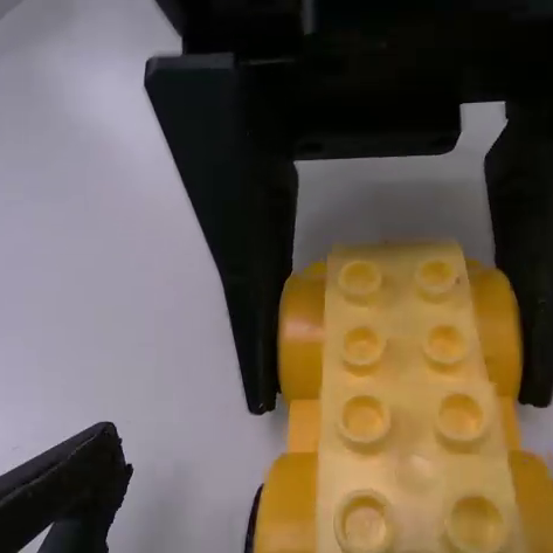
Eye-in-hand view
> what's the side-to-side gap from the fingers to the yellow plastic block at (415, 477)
I'd say 1.1 centimetres to the right.
